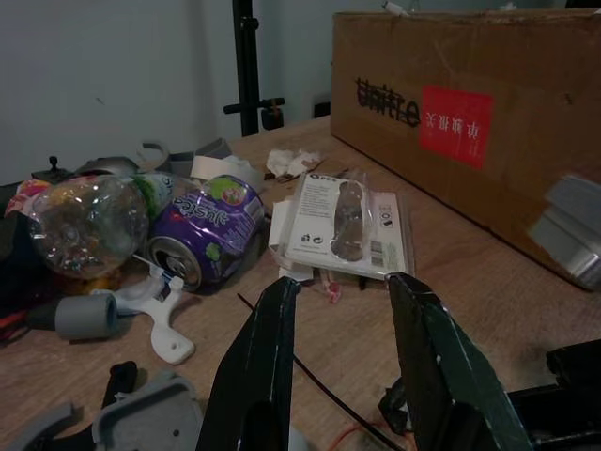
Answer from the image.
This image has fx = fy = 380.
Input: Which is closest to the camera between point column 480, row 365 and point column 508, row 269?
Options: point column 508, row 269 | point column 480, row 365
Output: point column 480, row 365
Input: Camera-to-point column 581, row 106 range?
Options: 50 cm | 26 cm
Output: 26 cm
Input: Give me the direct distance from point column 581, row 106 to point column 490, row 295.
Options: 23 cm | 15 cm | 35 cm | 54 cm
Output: 15 cm
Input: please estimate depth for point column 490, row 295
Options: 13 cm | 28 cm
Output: 28 cm
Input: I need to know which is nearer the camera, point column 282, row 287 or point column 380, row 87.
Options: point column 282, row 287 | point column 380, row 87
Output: point column 282, row 287
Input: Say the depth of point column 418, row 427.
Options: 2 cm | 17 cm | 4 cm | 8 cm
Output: 8 cm
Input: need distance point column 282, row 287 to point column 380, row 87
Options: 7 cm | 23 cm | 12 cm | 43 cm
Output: 43 cm
